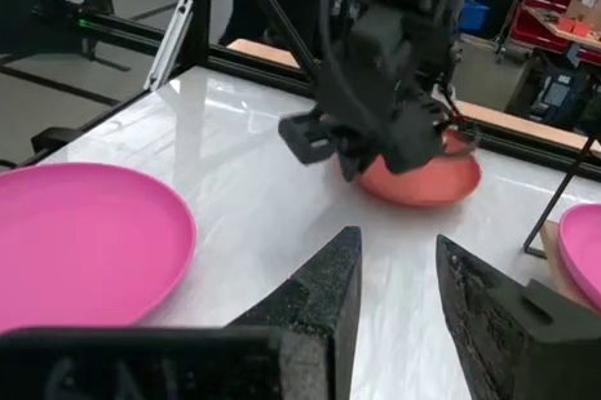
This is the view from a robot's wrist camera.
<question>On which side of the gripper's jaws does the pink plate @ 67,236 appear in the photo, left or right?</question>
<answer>Left.</answer>
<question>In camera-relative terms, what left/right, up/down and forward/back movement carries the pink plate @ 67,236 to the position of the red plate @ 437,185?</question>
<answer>Right: 13.3 inches / up: 1.4 inches / forward: 6.7 inches.</answer>
